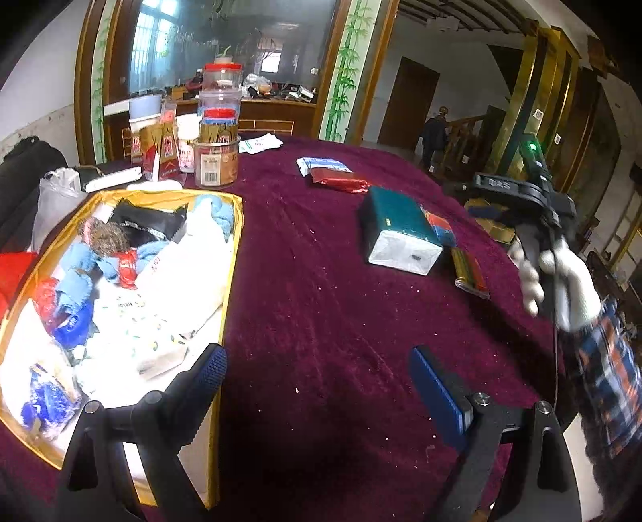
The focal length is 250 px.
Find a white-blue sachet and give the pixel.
[321, 165]
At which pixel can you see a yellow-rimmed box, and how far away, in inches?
[235, 249], 9 inches
